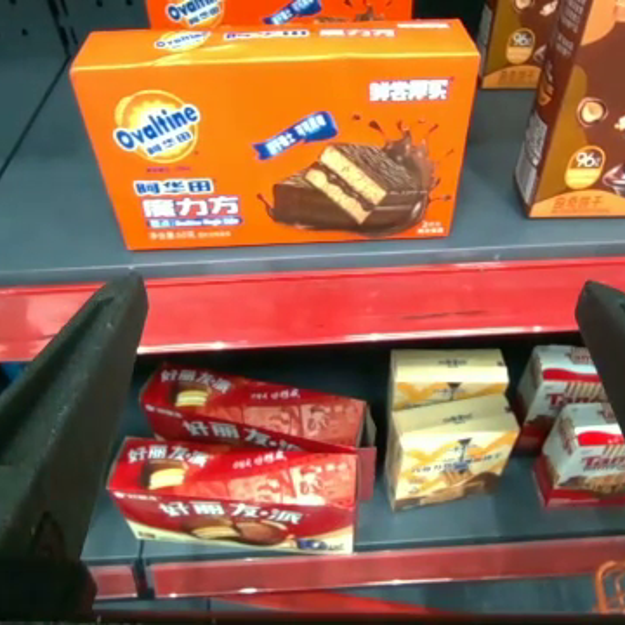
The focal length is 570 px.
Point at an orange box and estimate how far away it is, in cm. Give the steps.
Location: (280, 132)
Edge pixels: (91, 141), (466, 128)
Span in the image = √((466 − 91)² + (141 − 128)²) = 375 px
True span ≈ 16.8 cm
Distance from the camera = focal length × true span ÷ span in the image = 570 × 16.8 ÷ 375 = 25.5 cm
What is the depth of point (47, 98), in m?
0.41
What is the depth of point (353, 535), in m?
0.59
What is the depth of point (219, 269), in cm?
29.0
